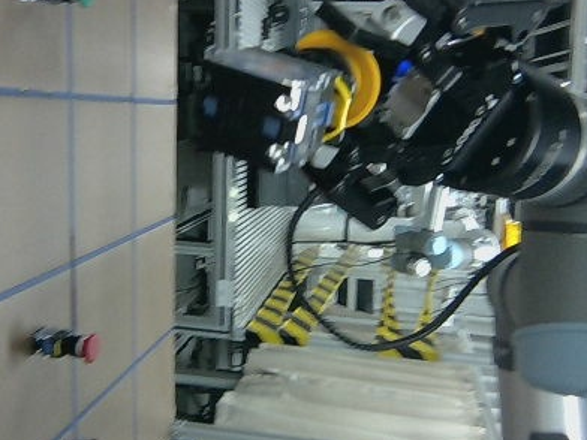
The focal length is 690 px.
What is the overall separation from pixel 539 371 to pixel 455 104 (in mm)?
216

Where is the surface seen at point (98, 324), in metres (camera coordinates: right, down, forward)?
(-0.254, 0.135, 0.895)

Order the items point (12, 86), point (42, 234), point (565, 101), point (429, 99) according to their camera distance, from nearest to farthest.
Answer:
1. point (429, 99)
2. point (565, 101)
3. point (12, 86)
4. point (42, 234)

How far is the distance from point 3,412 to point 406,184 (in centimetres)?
53.5

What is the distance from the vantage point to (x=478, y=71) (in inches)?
13.67

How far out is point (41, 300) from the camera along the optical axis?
2.485 feet

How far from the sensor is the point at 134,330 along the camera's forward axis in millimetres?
998

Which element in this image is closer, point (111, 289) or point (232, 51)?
point (232, 51)

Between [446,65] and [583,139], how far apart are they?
0.103 meters

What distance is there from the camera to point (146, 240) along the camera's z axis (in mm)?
1006

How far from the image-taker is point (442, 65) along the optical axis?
1.128 ft

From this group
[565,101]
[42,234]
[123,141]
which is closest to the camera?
[565,101]

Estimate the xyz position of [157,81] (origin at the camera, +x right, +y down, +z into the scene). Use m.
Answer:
(-0.196, -0.200, 0.988)

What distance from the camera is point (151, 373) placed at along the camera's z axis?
1078 mm

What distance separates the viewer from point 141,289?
100.6cm

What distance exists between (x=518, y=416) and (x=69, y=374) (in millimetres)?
547

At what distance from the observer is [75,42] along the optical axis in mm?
768

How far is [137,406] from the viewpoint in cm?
104.1

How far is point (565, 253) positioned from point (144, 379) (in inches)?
29.57

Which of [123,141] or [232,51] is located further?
[123,141]

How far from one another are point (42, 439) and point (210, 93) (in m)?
0.615

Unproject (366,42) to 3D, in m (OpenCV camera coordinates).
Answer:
(0.037, -0.090, 0.349)
